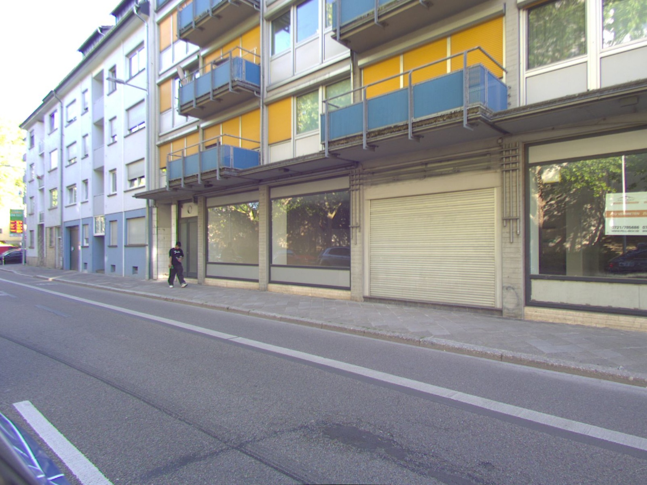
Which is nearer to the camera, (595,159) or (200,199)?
(595,159)

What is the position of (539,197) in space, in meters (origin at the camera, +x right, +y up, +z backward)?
(4.40, 0.89, -8.02)

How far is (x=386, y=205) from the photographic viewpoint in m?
9.96

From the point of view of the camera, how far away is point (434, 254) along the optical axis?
29.7ft

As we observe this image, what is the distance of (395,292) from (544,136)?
15.0 ft

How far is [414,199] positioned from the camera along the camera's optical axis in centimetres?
935

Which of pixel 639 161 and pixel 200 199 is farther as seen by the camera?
pixel 200 199

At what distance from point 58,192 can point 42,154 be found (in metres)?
6.41

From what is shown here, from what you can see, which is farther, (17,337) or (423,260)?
(423,260)

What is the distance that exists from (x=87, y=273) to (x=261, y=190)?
18.0m

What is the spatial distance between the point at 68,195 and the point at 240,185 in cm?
2163

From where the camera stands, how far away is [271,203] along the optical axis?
1324 cm

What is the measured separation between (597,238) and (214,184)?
1307 cm

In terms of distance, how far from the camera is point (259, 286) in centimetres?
1337

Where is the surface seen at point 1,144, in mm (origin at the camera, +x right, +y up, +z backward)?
(-60938, 18122, -79640)

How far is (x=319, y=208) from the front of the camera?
20.0 m

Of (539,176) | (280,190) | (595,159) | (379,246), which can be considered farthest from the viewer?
(280,190)

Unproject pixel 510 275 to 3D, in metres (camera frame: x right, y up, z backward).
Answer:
(3.68, -0.64, -7.77)

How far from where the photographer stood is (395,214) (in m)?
9.75

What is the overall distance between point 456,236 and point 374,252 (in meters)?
2.26

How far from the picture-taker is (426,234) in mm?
9164

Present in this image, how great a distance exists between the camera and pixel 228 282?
14.9 m

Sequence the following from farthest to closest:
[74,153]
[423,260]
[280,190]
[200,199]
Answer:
[74,153] > [200,199] > [280,190] > [423,260]
